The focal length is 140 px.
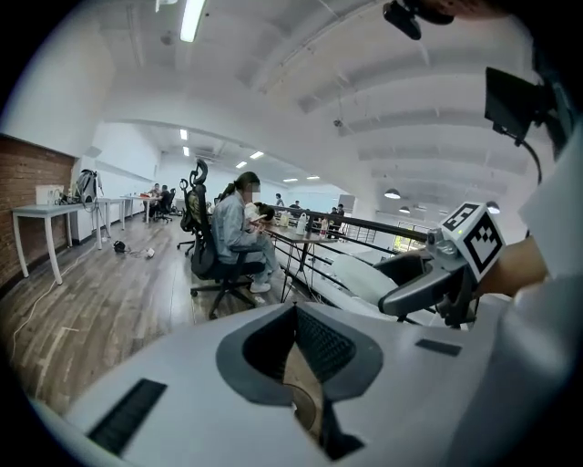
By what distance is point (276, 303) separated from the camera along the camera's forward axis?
132.7cm

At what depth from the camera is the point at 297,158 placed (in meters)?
3.104

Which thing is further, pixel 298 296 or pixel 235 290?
pixel 298 296

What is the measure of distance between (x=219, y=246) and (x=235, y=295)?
1.734 ft

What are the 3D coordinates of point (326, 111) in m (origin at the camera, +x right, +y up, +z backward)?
(0.874, 3.006, -2.623)

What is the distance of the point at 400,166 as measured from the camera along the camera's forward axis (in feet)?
12.793

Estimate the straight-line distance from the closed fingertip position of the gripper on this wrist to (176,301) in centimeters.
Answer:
144.4

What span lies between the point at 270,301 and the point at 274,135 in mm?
3126

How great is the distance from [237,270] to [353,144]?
514.9cm

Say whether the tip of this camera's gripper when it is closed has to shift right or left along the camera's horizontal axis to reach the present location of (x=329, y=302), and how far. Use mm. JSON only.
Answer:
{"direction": "right", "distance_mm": 420}

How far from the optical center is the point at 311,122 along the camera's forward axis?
2.982 metres

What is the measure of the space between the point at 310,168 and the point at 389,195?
272.9cm

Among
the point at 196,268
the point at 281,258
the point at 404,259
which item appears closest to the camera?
the point at 404,259

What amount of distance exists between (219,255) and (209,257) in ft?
0.295

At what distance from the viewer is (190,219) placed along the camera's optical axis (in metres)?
1.825

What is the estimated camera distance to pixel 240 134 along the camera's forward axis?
2185 millimetres

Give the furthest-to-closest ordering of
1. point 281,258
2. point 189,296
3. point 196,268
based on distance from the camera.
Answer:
point 281,258
point 189,296
point 196,268

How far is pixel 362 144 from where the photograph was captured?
3771 mm

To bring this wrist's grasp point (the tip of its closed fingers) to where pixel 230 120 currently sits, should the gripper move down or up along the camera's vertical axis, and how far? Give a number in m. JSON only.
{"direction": "up", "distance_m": 2.169}

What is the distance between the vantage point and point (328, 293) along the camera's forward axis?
1.537 m

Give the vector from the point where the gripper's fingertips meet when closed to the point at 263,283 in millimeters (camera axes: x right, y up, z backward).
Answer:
(-308, -484, -1351)

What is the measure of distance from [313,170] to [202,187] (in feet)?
11.015

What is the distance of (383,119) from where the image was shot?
8.009 ft

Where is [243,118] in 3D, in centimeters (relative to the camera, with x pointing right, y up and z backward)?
(-91.2, 226.8, -210.9)

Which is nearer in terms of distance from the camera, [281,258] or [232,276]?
[232,276]

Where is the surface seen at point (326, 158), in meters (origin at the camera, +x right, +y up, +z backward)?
(1.053, 2.255, -3.658)

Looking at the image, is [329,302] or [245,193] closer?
[245,193]
